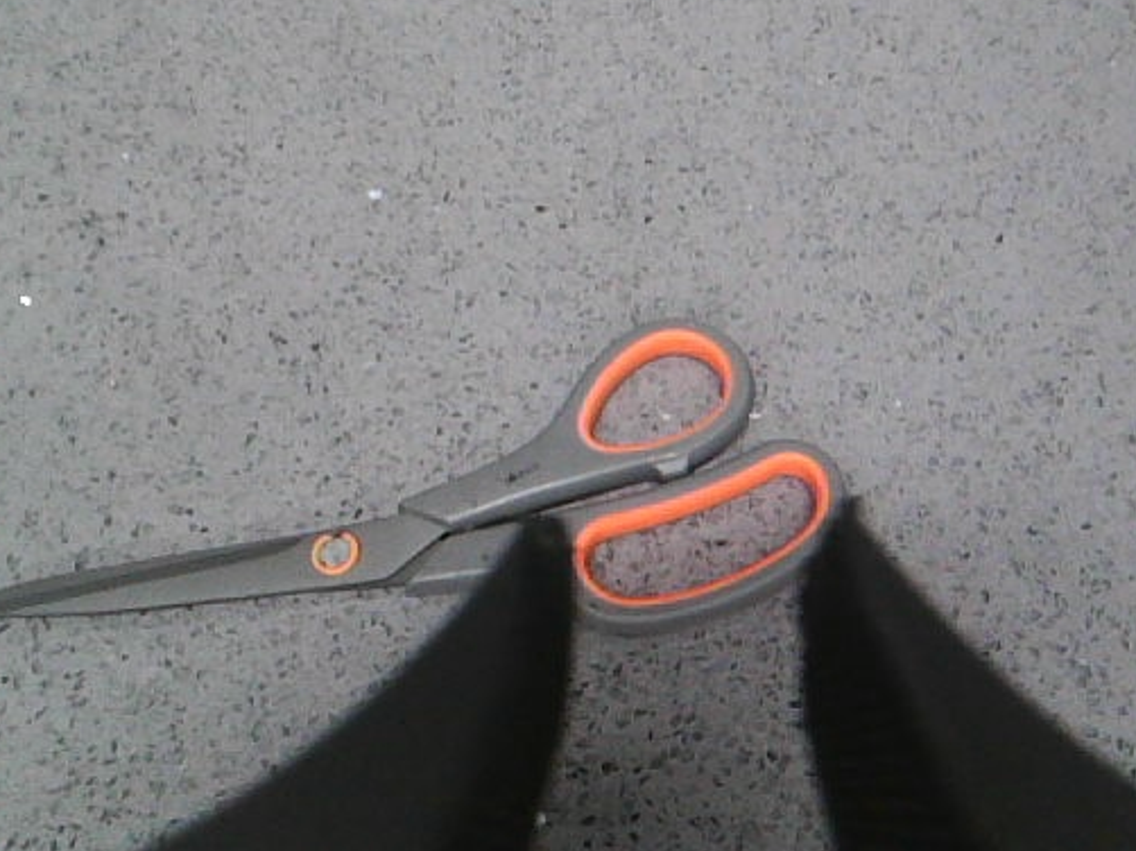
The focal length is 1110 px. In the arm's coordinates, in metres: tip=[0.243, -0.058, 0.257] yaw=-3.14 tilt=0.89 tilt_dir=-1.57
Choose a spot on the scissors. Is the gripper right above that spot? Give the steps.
Scissors: at (451, 530)
Spot straight below the gripper: (667, 779)
Offset right in the picture ≈ -0.053 m
Offset up in the picture ≈ 0.052 m
Picture right, in the arm's axes = (cos(yaw), sin(yaw)) = (cos(-3.14), sin(-3.14)) = (-1.000, -0.002)
Picture up, in the arm's axes = (-sin(yaw), cos(yaw)) = (0.002, -1.000)
Move = offset right × picture right + offset up × picture up = -0.053 × (-1.000, -0.002) + 0.052 × (0.002, -1.000) = (0.053, -0.052) m
Target = tip + move = (0.243, -0.058) + (0.053, -0.052) = (0.296, -0.110) m
Length of the move = √(0.053² + (-0.052)²) = 0.074 m
Lined up (within 0.02 m)? 0.074 ≥ 0.02, so no
